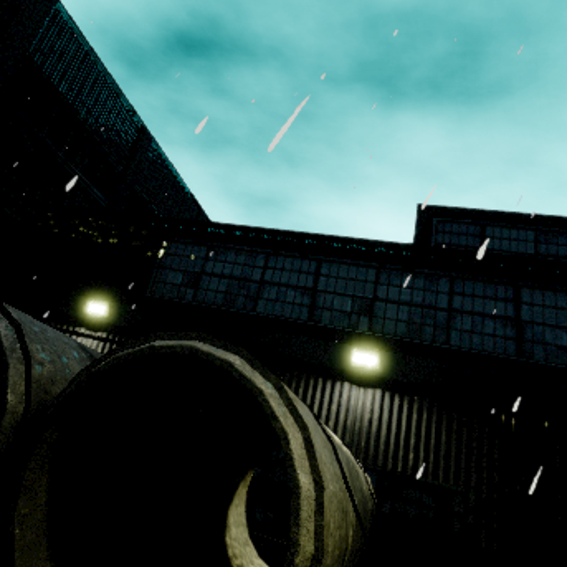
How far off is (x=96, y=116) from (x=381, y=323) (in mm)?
14440

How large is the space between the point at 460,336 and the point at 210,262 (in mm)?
5474

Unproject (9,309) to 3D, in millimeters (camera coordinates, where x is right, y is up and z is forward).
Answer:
(-2220, -195, 4213)

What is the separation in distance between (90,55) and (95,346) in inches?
482

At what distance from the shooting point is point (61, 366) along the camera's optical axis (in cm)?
443

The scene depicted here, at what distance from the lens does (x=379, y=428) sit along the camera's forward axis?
10258mm

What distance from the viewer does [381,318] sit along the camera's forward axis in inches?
436

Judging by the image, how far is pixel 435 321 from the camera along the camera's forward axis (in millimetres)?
10838

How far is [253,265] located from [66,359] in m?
7.60

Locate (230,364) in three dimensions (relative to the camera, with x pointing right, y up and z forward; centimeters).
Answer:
(-36, -49, 356)

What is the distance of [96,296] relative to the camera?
485 inches

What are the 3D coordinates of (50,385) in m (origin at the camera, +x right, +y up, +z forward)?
(-1.81, -0.76, 4.16)

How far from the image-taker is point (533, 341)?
409 inches

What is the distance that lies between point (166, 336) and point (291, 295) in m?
7.82

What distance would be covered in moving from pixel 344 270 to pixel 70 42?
13.4 m

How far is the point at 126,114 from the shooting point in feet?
69.9

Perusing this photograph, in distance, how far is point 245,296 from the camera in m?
11.8

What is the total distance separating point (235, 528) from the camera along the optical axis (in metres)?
7.91
